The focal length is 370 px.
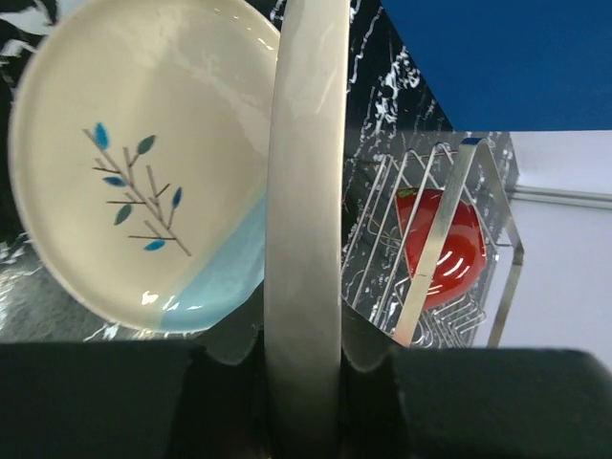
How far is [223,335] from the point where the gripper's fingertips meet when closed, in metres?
0.069

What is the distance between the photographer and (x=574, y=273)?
2.717 ft

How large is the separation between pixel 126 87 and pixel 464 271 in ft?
0.904

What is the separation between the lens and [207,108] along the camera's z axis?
22.6cm

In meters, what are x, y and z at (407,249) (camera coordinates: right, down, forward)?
(0.080, 0.013, 0.296)

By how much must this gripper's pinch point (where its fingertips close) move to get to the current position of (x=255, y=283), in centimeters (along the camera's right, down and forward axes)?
(-3.7, 1.9, 13.2)

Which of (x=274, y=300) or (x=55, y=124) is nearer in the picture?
(x=274, y=300)

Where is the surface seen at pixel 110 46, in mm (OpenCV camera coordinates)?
(-95, -90, 179)

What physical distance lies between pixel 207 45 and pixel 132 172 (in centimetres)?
8.7

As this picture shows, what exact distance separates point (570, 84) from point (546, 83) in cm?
2.1

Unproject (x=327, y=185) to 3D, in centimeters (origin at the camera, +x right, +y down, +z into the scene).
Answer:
(0.4, -0.9, 6.6)

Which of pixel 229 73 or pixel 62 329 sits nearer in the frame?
pixel 62 329

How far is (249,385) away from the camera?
60mm

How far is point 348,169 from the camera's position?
362 millimetres

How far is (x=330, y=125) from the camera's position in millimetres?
68

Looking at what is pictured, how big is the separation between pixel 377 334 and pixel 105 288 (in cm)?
17.0

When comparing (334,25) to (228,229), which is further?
(228,229)

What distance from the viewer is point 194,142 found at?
22.4cm

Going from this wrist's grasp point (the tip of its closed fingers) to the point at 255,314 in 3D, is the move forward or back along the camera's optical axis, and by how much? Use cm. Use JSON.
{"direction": "back", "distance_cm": 5.2}

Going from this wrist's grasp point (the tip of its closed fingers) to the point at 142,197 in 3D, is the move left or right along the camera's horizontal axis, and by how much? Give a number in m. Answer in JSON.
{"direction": "left", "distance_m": 0.090}

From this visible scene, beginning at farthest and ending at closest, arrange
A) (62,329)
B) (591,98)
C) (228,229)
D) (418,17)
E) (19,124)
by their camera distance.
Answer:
(591,98)
(418,17)
(228,229)
(62,329)
(19,124)

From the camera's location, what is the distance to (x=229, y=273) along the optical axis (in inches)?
10.31

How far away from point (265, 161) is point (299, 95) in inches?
7.99

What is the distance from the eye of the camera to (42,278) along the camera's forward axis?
18.4 cm

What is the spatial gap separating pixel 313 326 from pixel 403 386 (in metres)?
0.026

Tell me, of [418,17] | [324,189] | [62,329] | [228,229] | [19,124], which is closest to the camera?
[324,189]

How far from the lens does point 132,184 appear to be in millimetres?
201
